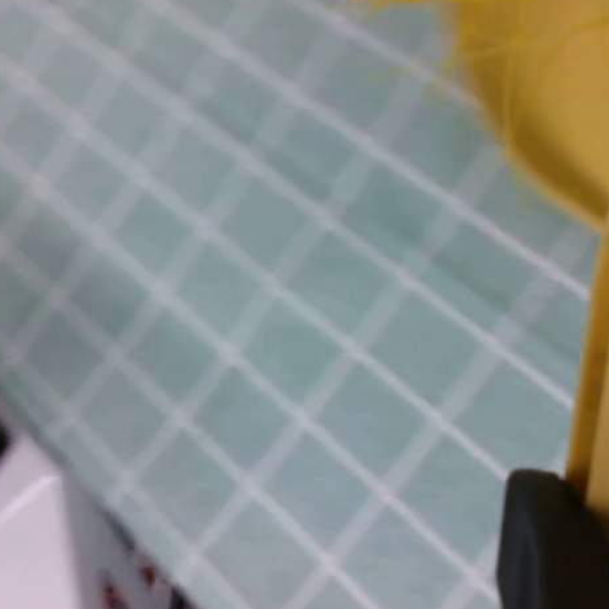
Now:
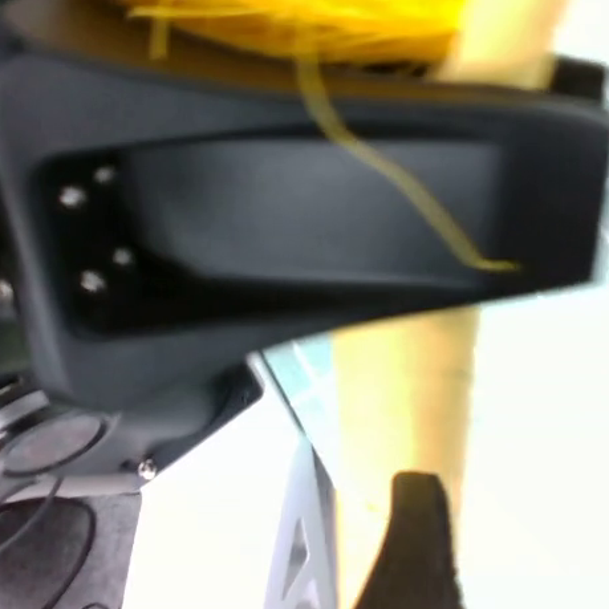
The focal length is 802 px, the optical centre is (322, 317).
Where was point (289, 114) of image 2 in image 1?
moved
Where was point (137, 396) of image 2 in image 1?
moved
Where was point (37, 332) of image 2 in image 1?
out of view
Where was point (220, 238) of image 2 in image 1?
out of view
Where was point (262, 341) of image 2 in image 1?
moved
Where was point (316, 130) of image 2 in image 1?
moved
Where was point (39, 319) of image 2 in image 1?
out of view
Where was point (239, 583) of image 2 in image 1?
out of view
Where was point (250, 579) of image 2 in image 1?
out of view
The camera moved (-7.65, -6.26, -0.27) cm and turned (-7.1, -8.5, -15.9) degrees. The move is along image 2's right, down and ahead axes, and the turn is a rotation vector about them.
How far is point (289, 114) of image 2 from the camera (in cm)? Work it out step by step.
In image 1: it moved, so can't triangulate
Depth ≈ 9.5 cm
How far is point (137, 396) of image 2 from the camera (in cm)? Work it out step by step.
In image 1: it moved, so can't triangulate
Depth ≈ 10.8 cm
